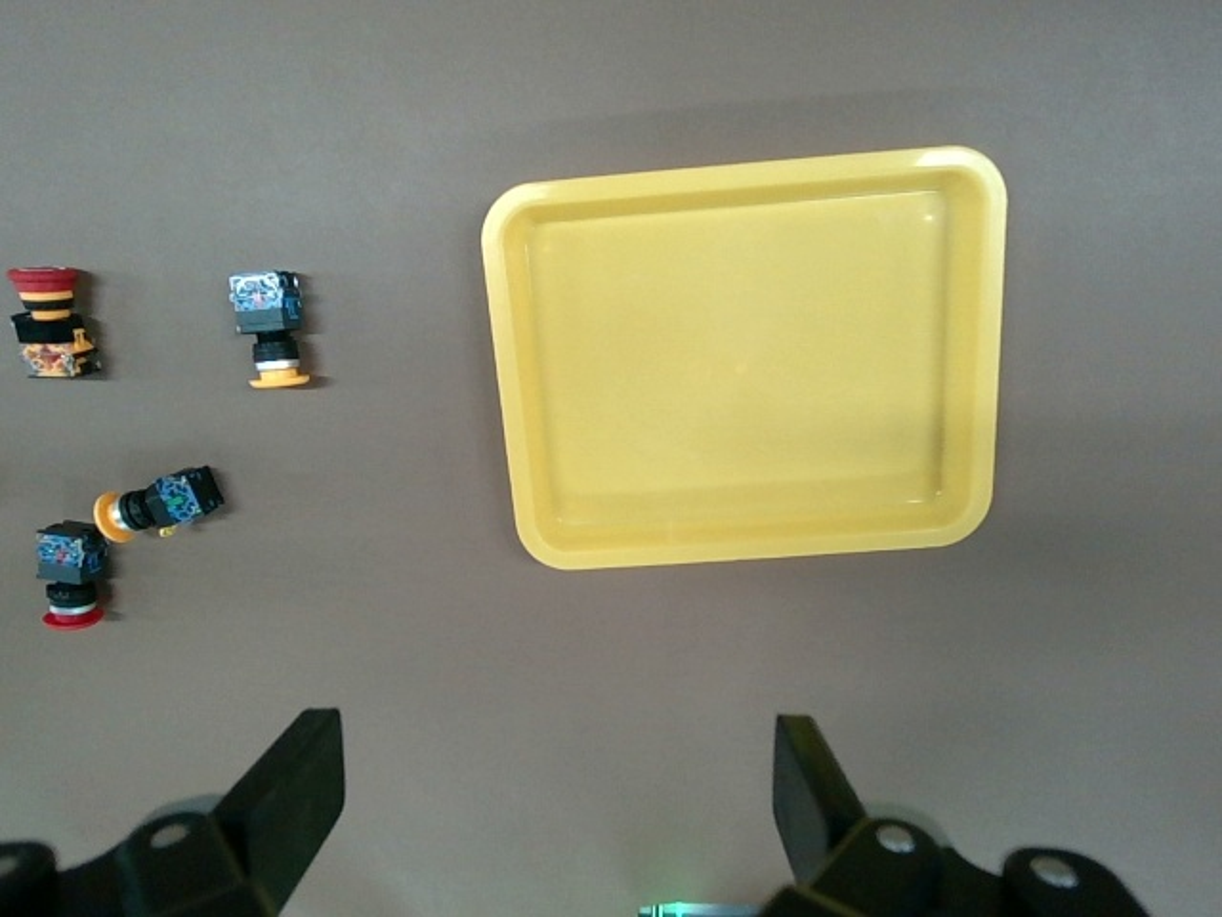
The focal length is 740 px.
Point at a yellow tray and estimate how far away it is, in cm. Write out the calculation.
Position in the image: (749, 352)
Opposite edges: (500, 383), (996, 341)
Apparent size = √((996 − 500)² + (383 − 341)²) = 498 px
Real size ≈ 32.7 cm
Distance = focal length × real size / apparent size = 740 × 32.7 / 498 = 48.6 cm
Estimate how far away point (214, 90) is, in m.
0.482
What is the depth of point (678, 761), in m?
0.601
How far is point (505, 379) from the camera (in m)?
0.498
